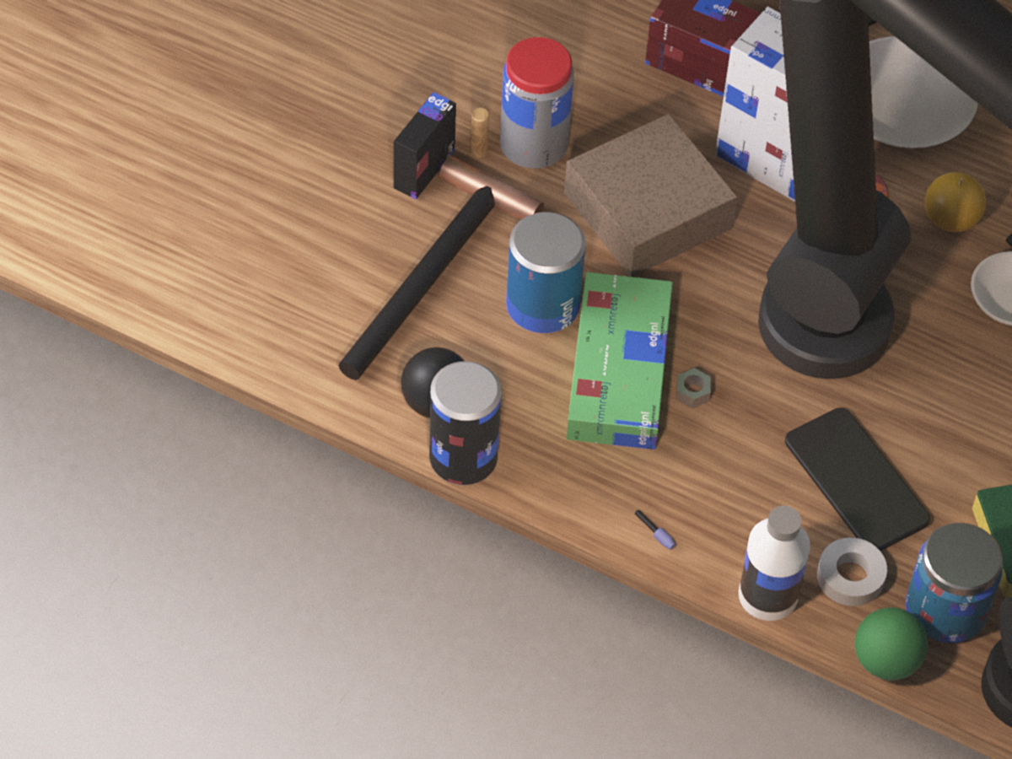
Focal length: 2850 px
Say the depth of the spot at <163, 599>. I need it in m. Around 3.38 meters.
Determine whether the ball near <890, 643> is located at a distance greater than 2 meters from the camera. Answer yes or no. yes
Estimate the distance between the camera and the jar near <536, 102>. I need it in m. Close to 2.86 meters.
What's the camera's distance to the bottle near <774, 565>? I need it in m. 2.59 meters.
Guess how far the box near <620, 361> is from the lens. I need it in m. That's 2.78 meters.
